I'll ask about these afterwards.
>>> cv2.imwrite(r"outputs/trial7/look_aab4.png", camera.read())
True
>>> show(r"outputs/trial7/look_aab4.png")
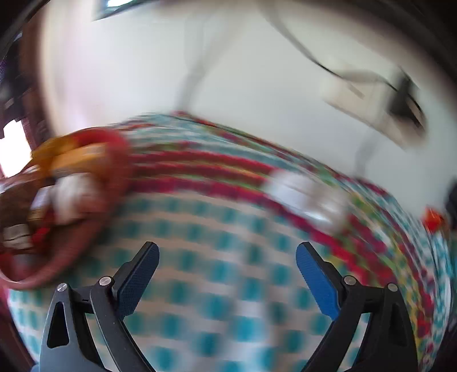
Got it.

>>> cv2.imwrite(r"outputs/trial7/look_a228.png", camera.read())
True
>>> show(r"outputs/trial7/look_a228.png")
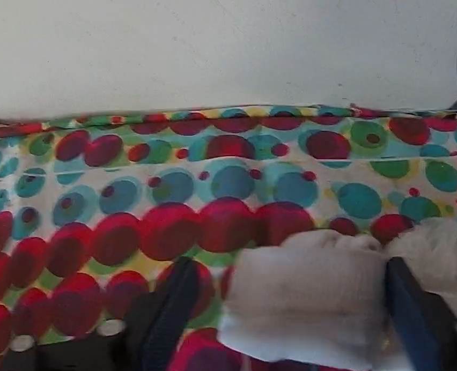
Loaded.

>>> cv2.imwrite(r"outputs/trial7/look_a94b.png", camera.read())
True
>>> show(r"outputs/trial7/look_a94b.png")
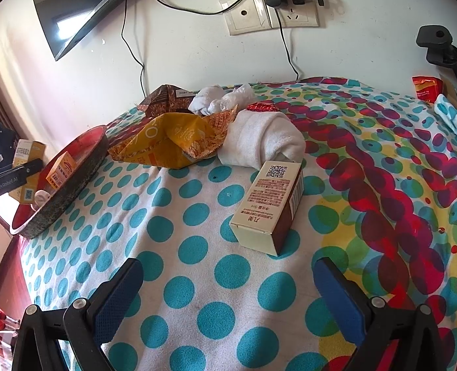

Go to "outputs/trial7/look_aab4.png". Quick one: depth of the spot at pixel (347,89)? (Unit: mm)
197 mm
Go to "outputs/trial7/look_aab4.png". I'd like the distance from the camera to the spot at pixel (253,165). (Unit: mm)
274 mm
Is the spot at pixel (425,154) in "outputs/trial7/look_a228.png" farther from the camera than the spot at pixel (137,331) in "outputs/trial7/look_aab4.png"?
yes
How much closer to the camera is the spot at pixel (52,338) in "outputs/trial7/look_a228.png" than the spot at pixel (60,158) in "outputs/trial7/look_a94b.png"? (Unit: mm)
167 mm
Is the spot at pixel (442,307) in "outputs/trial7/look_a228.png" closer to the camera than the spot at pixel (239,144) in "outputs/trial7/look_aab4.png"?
yes
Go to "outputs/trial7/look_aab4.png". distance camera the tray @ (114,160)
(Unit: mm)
179 mm
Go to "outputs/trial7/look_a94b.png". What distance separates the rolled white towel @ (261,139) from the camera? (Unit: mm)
160 mm
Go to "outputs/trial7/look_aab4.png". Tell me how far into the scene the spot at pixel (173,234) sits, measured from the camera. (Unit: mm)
176 mm
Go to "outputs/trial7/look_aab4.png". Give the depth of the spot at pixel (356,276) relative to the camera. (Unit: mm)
152 mm
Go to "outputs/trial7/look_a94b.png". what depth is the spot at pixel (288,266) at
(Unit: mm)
113 mm
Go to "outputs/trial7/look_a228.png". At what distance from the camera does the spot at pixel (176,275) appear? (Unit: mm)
100 mm
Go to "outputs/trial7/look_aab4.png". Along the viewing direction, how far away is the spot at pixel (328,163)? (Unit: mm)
301 mm
